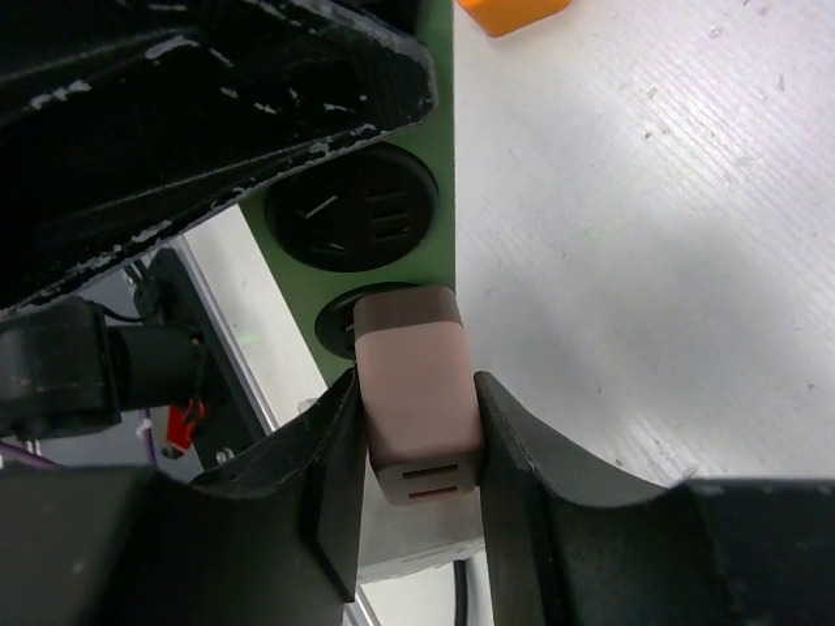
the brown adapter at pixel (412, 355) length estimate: 5.3 cm
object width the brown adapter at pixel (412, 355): 2.6 cm
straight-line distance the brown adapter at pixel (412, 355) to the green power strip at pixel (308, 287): 3.0 cm
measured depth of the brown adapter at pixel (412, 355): 12.1 cm
